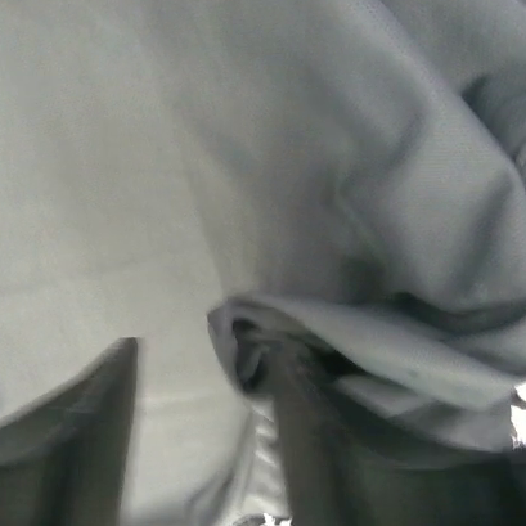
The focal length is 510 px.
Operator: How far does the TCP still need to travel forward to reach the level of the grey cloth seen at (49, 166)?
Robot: The forward offset of the grey cloth seen at (49, 166) from the gripper's fingertips along the tool axis is 9.5 centimeters.
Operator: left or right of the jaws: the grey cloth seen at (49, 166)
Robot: For alignment with the grey cloth seen at (49, 166), the direction of travel is left.
